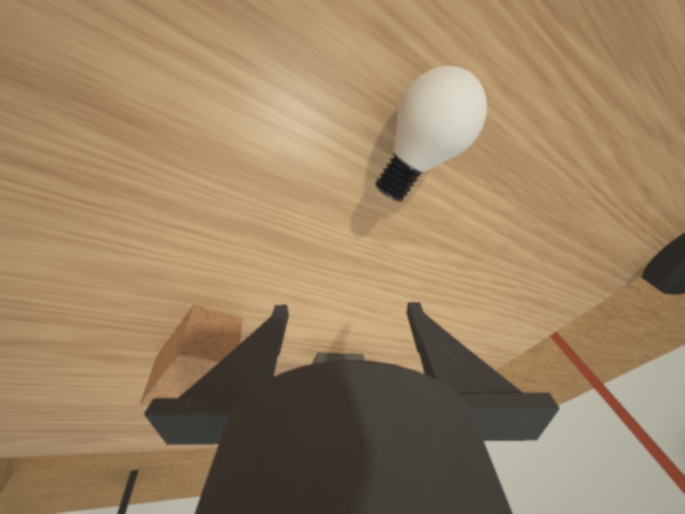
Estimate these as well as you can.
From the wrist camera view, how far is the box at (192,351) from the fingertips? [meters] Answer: Something like 0.099 meters.
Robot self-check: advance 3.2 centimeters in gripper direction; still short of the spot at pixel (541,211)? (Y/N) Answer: Y
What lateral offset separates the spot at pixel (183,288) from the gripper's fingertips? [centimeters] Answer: Close to 10.4 centimeters left.
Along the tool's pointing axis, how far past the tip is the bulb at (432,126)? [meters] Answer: I'd say 0.007 meters.
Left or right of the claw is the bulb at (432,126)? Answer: Right, as far as I can tell.
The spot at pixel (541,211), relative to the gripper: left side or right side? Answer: Right!
